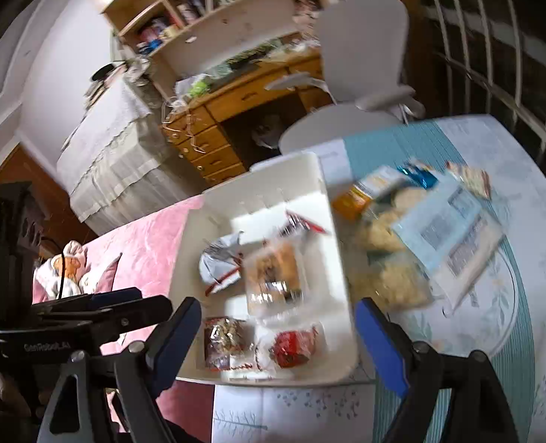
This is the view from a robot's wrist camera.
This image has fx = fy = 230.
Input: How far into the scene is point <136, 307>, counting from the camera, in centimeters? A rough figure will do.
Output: 12 cm
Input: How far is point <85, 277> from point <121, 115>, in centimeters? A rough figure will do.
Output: 103 cm
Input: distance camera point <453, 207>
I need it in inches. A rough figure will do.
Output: 9 in
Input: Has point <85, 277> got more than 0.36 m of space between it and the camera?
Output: yep
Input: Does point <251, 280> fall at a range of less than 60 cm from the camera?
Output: yep
